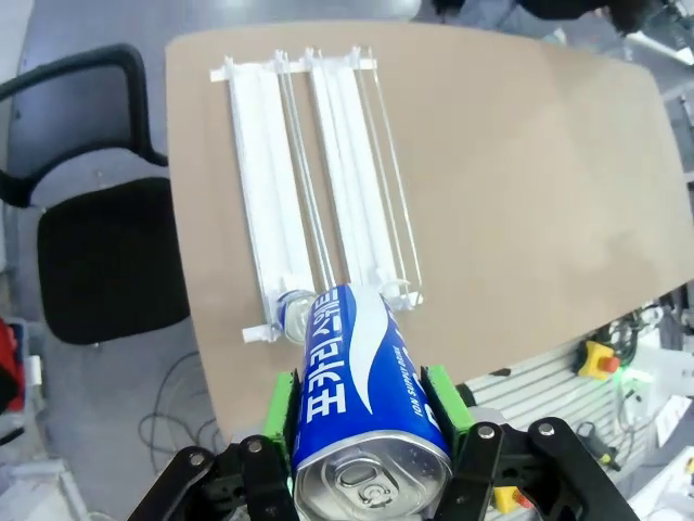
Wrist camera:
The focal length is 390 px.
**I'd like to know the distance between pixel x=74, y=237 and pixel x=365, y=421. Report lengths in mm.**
Around 1048 mm.

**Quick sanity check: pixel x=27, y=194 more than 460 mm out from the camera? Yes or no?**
Yes

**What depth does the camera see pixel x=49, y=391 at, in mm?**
Maybe 1120 mm.

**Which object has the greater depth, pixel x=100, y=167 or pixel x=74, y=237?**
I think pixel x=100, y=167.

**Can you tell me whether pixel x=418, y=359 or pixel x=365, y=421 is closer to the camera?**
Pixel x=365, y=421 is in front.

